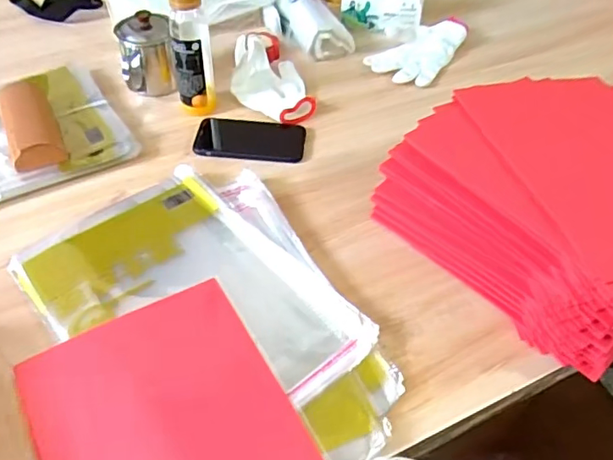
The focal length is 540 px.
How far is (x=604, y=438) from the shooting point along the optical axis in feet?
2.87

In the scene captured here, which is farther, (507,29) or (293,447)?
(507,29)

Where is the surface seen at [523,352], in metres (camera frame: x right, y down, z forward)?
(0.220, 0.124, 0.551)

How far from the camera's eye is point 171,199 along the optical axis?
0.66m

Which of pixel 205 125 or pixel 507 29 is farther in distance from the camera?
pixel 507 29

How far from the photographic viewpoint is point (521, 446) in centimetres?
113.6

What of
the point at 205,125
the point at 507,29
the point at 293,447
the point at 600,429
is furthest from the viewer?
the point at 507,29

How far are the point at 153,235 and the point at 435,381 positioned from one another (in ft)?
1.14

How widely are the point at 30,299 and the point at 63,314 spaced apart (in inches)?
1.73

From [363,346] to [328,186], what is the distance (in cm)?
23.4

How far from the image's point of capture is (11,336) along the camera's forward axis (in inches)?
20.99

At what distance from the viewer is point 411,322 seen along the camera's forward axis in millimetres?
569

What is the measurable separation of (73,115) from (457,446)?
3.294 ft

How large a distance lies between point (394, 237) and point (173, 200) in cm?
26.9

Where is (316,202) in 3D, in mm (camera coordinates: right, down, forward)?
(12, -34, 676)

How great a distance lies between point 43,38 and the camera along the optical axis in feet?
3.03

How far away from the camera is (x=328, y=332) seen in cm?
54.5

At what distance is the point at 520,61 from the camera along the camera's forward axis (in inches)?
35.18

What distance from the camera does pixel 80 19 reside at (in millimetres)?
948

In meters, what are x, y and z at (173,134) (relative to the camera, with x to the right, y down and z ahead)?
(-0.186, -0.133, 0.758)

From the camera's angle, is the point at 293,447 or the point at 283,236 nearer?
the point at 293,447

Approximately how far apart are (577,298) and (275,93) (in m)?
0.51

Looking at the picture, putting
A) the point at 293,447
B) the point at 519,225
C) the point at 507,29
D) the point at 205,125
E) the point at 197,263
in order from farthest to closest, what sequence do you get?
the point at 507,29 → the point at 205,125 → the point at 197,263 → the point at 519,225 → the point at 293,447
